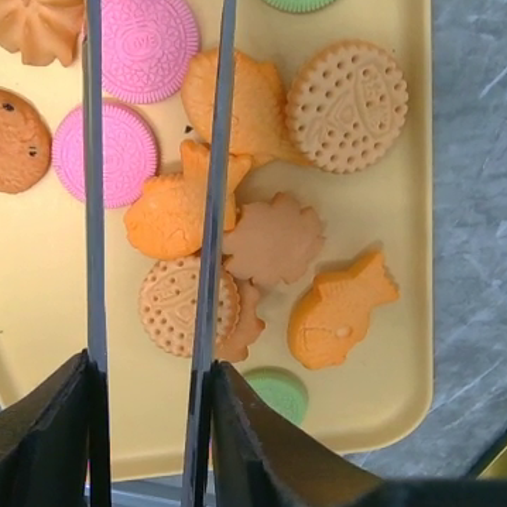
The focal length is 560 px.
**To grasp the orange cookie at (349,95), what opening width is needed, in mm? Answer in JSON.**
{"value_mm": 46}

